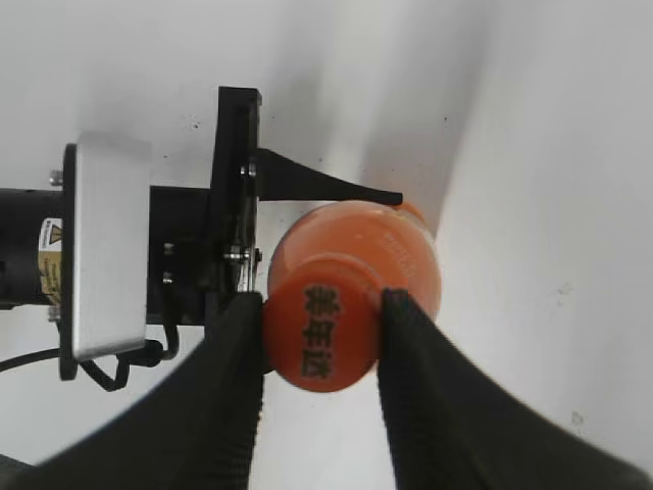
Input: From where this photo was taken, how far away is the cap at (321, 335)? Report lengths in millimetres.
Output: Looks like 115 millimetres.
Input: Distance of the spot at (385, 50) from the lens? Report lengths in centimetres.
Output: I'd say 34.2 centimetres.
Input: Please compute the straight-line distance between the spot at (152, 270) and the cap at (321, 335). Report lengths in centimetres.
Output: Straight line: 12.2 centimetres.
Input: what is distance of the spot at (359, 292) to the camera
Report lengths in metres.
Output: 0.114 metres or so.
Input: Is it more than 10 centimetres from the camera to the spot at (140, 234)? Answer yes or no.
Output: Yes
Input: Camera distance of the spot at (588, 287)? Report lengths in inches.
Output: I'd estimate 12.9 inches.
